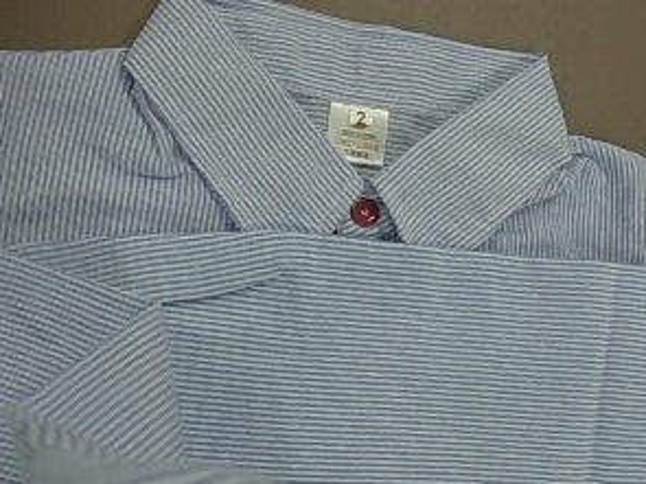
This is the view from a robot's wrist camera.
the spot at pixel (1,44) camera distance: 15.9 in
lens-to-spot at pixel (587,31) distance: 18.7 in
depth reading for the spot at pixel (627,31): 18.9 in
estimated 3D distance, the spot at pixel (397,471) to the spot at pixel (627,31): 9.3 in
